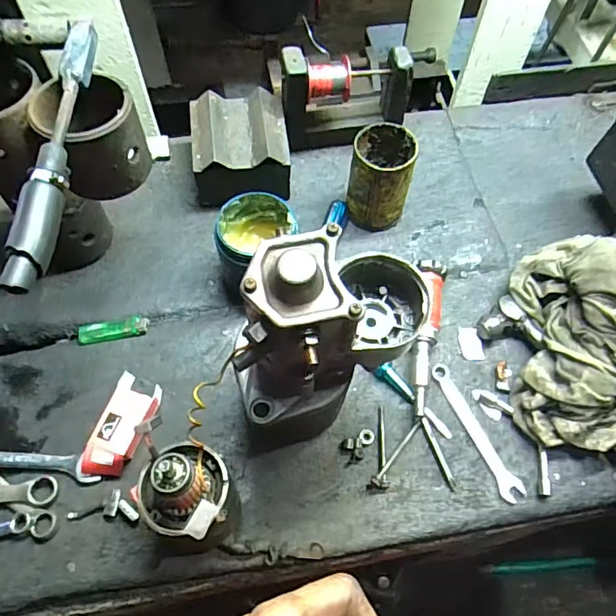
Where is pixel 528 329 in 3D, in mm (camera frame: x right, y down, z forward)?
(254, 25, 576)

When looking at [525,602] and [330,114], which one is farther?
[525,602]

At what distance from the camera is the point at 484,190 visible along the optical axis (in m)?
0.715

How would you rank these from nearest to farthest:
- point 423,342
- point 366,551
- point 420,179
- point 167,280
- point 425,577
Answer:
point 366,551, point 423,342, point 167,280, point 420,179, point 425,577

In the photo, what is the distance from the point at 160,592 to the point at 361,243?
0.458 m

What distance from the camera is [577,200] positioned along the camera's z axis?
707mm

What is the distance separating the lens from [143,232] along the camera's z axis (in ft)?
2.172

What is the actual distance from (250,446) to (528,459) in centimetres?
29.6

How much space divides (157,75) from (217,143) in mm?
592

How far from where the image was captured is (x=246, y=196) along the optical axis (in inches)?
22.34

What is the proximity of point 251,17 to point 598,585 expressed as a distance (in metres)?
2.197

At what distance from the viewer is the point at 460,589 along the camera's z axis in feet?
3.873

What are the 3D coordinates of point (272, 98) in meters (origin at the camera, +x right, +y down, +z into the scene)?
(-0.046, -0.276, 0.661)

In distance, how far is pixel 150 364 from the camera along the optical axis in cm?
57.9

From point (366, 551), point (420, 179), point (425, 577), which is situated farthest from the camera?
point (425, 577)

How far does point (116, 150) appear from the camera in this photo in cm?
45.0

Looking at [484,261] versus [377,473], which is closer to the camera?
[377,473]

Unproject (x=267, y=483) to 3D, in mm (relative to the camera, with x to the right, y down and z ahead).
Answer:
(-43, 184, 525)

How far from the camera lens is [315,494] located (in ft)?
1.702

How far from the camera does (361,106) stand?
720 millimetres

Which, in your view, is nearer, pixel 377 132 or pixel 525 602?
pixel 377 132

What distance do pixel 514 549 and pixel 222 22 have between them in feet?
6.869

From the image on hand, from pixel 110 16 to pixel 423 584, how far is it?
1270 mm
